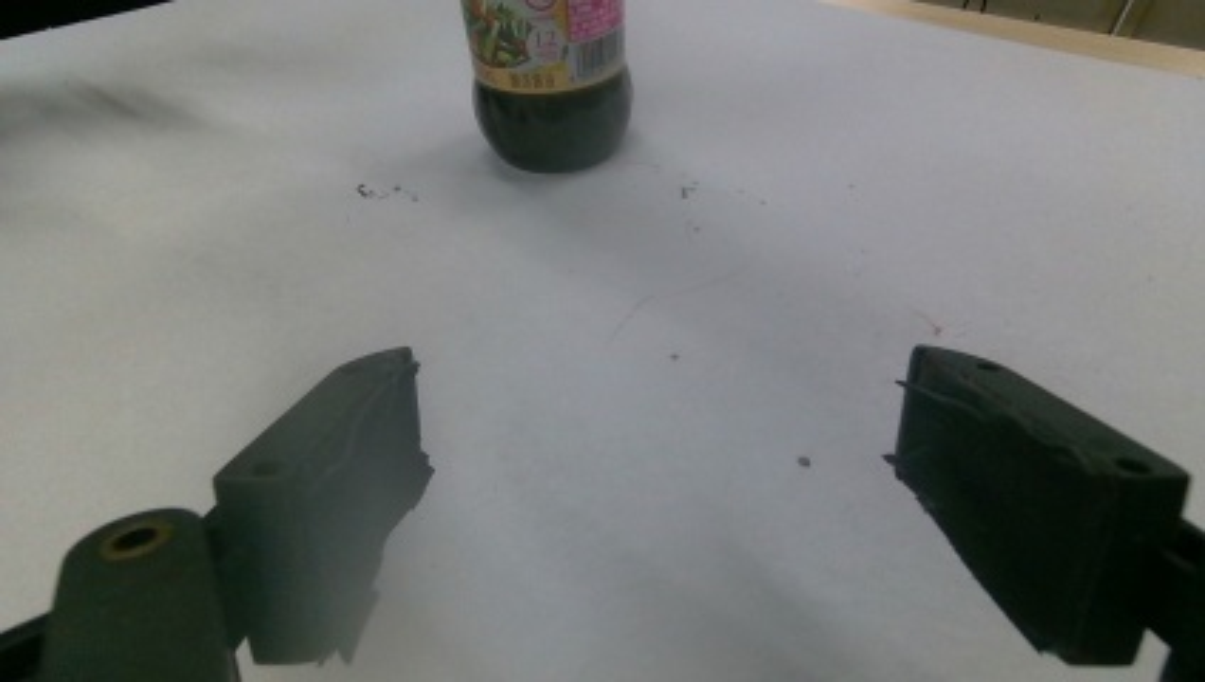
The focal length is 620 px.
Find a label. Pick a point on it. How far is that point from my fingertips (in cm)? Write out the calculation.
Where the fingertips would meet: pixel (650, 376), depth ≈ 11.2 cm
Label: pixel (547, 44), depth ≈ 21.4 cm
Forward = object depth - fingertip depth = 21.4 - 11.2 = 10.2 cm
Right of the fingertips ≈ -2.8 cm
Down from the fingertips ≈ -11.0 cm
Straight-line distance = sqrt(forward^2 + right^2 + down^2) = sqrt(10.2^2 + (-2.8)^2 + (-11.0)^2) = 15.3 cm
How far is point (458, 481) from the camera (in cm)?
15.4
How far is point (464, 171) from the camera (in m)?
0.260
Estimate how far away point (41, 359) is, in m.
0.193
